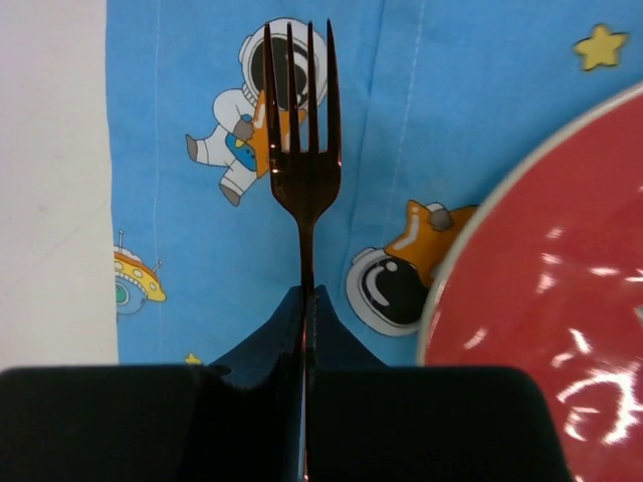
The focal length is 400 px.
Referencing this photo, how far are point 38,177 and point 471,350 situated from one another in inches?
9.12

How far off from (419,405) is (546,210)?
0.11 m

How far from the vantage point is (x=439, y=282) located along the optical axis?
0.13 m

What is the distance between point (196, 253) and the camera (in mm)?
190

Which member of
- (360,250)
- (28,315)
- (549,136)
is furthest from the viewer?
(28,315)

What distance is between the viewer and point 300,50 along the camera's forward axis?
0.485ft

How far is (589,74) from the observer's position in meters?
0.12

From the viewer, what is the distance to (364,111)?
146 mm

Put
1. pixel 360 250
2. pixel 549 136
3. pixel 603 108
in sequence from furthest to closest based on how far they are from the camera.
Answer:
pixel 360 250, pixel 549 136, pixel 603 108

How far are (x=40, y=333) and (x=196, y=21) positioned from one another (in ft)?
0.71

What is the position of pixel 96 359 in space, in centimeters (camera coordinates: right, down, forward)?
(-13.7, 7.0, 23.7)

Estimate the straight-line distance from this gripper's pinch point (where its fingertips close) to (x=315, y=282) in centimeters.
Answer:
2.1

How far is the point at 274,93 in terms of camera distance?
14.8 centimetres

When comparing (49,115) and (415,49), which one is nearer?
(415,49)

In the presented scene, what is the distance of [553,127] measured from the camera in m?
0.13

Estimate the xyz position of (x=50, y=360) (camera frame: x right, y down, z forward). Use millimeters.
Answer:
(-176, 76, 254)

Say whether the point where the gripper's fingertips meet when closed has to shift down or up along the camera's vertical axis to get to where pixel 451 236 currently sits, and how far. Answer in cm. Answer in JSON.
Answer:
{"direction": "up", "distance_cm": 2.2}

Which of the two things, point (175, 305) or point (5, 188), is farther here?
point (5, 188)

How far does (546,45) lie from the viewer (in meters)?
0.12

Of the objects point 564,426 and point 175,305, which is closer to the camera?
point 564,426

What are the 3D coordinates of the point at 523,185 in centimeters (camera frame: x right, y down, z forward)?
(5.9, -1.7, 11.6)

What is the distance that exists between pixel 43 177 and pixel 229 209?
0.12m

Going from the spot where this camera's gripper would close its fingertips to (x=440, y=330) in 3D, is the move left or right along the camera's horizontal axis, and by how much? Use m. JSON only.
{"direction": "right", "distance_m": 0.045}

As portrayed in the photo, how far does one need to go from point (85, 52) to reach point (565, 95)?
199 millimetres

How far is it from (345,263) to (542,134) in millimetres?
84

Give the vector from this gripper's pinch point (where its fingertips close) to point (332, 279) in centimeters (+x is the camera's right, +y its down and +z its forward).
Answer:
(0.9, -0.4, 1.8)

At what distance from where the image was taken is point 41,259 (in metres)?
0.23
